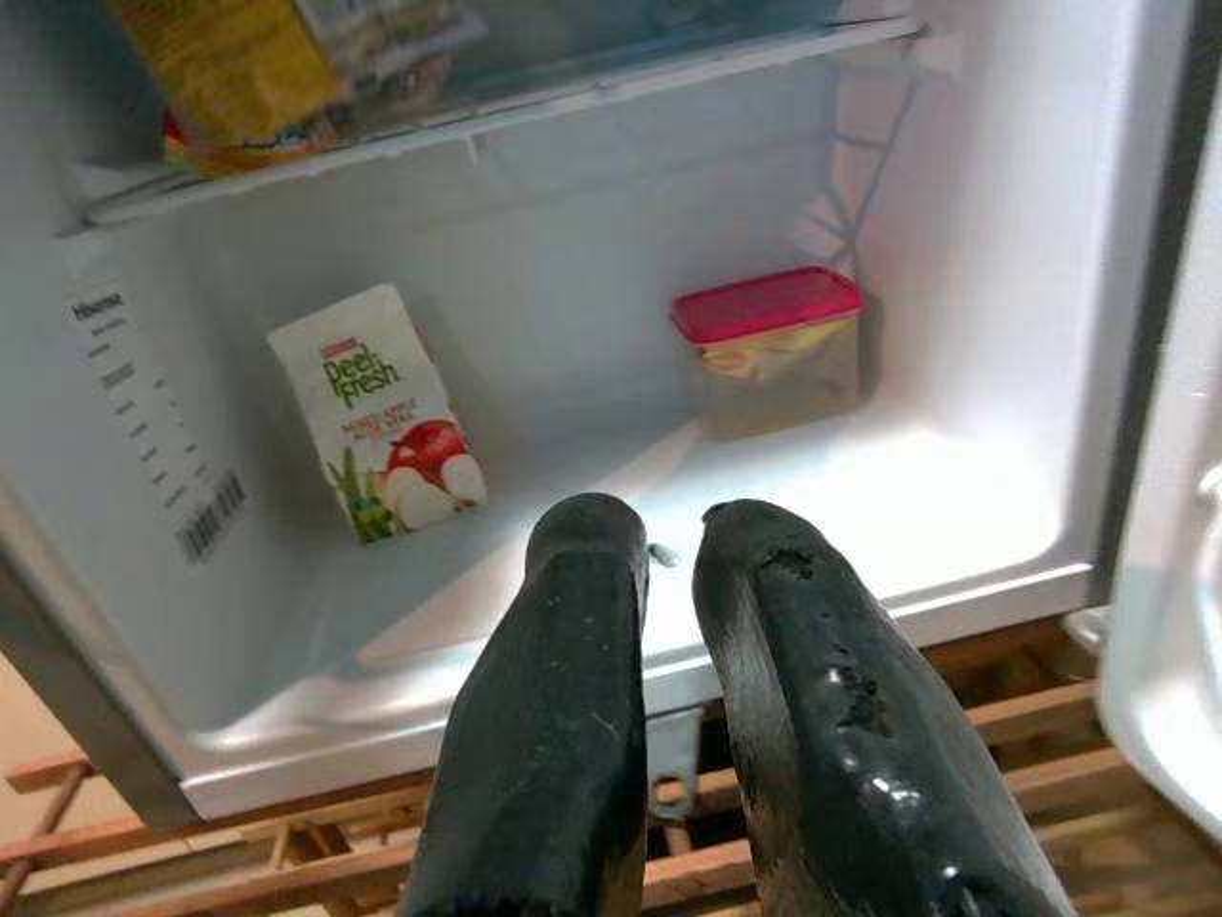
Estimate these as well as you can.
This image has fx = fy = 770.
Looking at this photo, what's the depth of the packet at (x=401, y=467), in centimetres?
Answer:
40.8 cm
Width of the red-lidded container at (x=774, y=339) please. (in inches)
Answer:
3.6 in
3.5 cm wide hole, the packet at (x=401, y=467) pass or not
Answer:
no
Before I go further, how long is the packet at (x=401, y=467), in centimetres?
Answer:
12.4 cm
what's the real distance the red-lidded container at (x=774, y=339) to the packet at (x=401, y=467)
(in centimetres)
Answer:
21.0 cm
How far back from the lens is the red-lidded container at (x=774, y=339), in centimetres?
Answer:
41.6 cm
